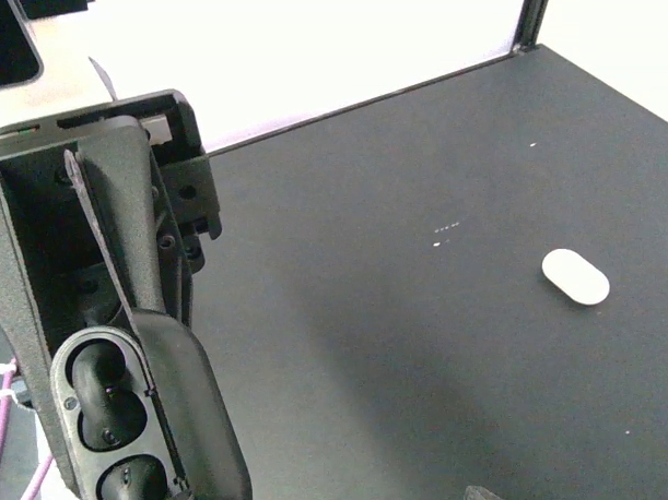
camera to the spot at pixel (585, 273) distance pls
In meters, please.
Answer:
around 0.483 meters
camera to the spot at pixel (592, 377) distance pls
In meters, please.
Answer:
around 0.436 meters
camera to the spot at pixel (503, 166) distance pls
In meters, please.
Answer:
around 0.620 meters
camera to the spot at pixel (351, 472) distance pls
In meters, please.
Answer:
around 0.391 meters
camera to the spot at pixel (561, 21) distance pls
In meters, please.
Answer:
around 0.787 meters
camera to the spot at pixel (224, 282) distance pls
In meters, please.
Answer:
around 0.517 meters
At what distance from the camera does the spot at pixel (173, 47) appear? In meters, please.
Answer:
around 0.599 meters
